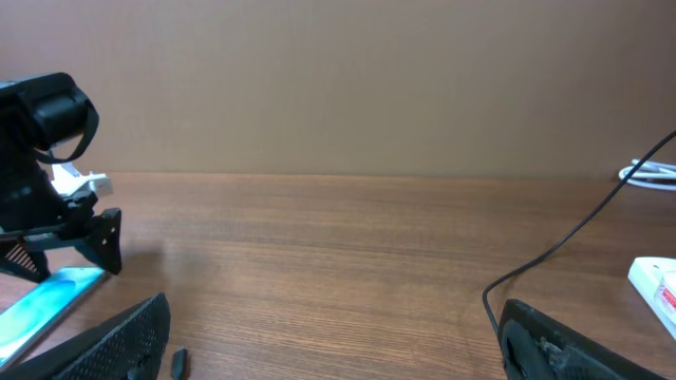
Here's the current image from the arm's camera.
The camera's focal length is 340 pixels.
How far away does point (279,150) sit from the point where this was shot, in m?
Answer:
0.651
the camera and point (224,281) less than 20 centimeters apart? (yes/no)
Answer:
no
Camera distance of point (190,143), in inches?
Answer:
27.0
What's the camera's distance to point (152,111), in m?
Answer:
0.671
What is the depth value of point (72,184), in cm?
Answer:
39.8
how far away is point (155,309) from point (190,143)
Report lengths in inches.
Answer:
25.9
